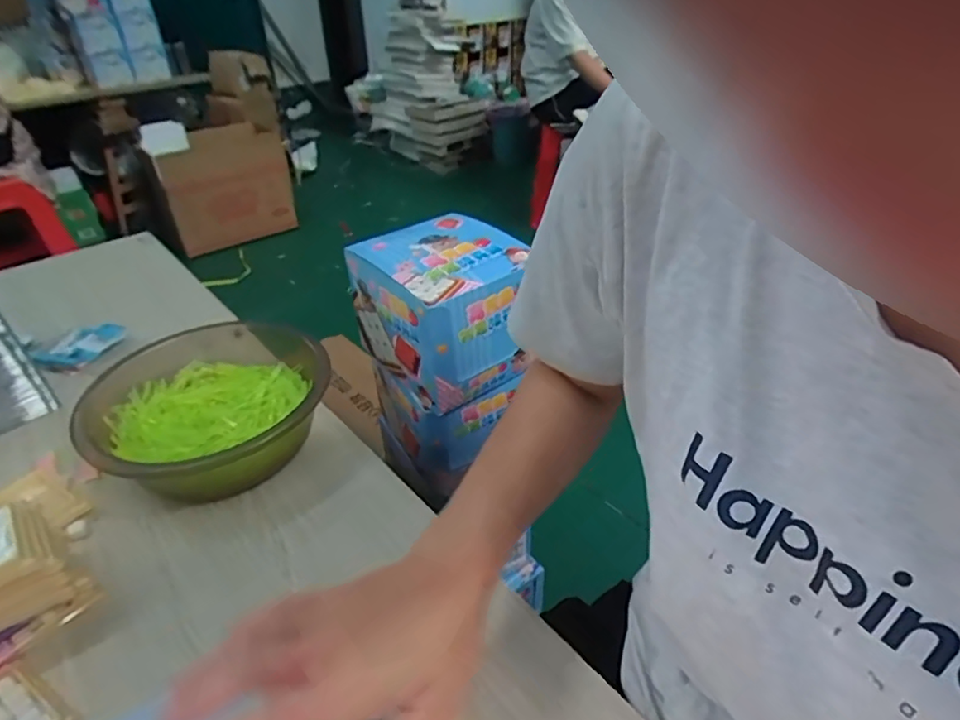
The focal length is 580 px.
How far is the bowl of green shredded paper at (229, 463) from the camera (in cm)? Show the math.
Edges: (73, 446), (330, 361)
Real span ~ 26.3 cm
Span in the image = sqrt((330 - 73)**2 + (446 - 361)**2) = 271 px
Depth = focal length * real span / span in the image = 580 * 26.3 / 271 = 56.3 cm
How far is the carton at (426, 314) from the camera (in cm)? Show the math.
Edges: (441, 215), (441, 415)
Real span ~ 21.9 cm
Span in the image = 415 - 215 = 200 px
Depth = focal length * real span / span in the image = 580 * 21.9 / 200 = 63.5 cm
